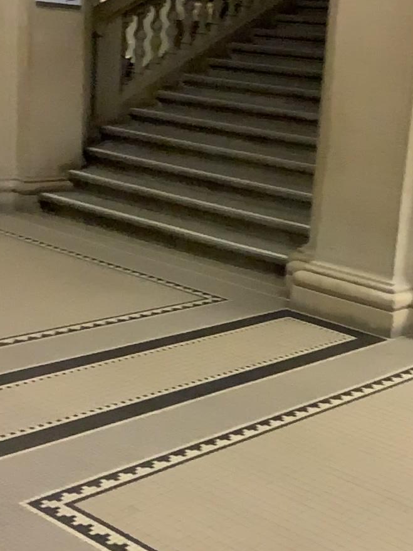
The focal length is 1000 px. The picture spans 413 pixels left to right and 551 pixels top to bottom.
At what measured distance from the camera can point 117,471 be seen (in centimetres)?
349

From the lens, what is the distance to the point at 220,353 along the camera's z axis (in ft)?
15.6

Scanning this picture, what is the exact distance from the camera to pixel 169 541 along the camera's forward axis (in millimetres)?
3015

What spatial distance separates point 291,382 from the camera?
445 centimetres
